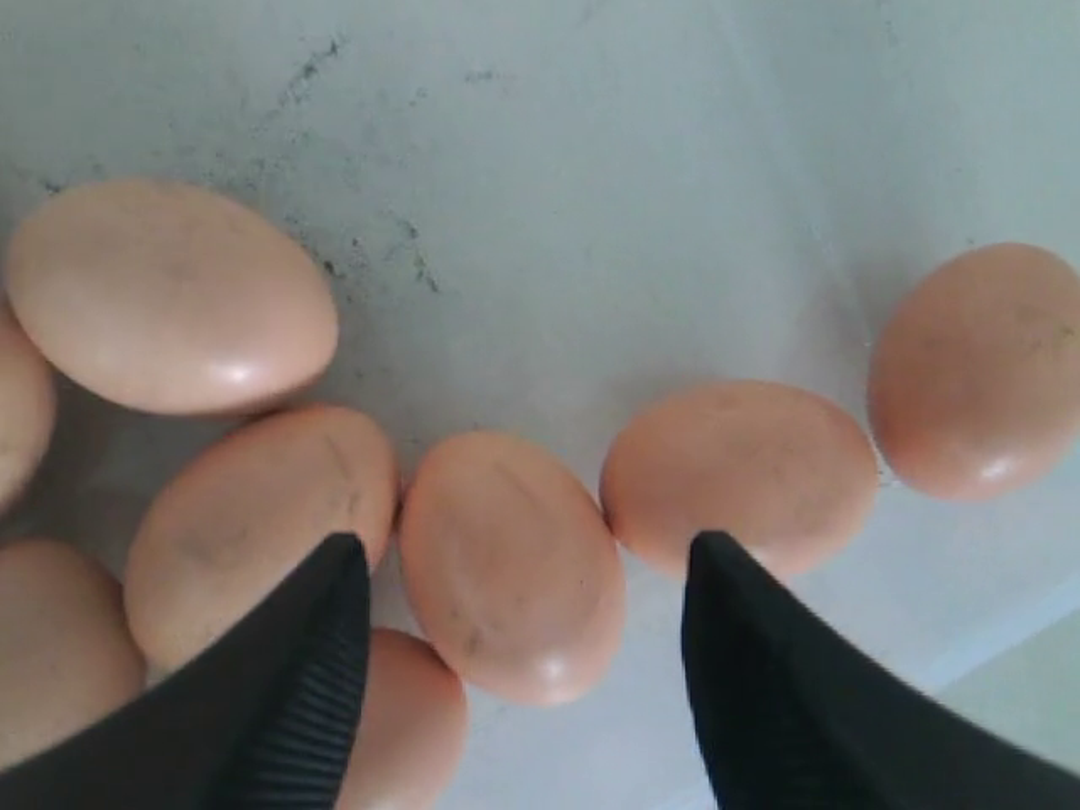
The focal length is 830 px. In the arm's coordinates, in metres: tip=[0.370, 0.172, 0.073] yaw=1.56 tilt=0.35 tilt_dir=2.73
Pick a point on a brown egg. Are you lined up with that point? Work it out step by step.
Brown egg: pixel (507, 593)
Where the gripper would land: (502, 531)
Gap right in the picture ~ 0.001 m
Gap up in the picture ~ -0.011 m
Picture right, in the arm's axes = (cos(yaw), sin(yaw)) = (cos(1.56), sin(1.56)) = (0.011, 1.000)
Picture up, in the arm's axes = (-sin(yaw), cos(yaw)) = (-1.000, 0.011)
Move = gap right * picture right + gap up * picture up = 0.001 * (0.011, 1.000) + (-0.011) * (-1.000, 0.011) = (0.011, 0.001) m
Goal = tip + move = (0.370, 0.172) + (0.011, 0.001) = (0.381, 0.173) m
Distance to move = sqrt(0.011**2 + 0.001**2) = 0.011 m
Lined up (within 0.02 m)? 0.011 < 0.02, so yes
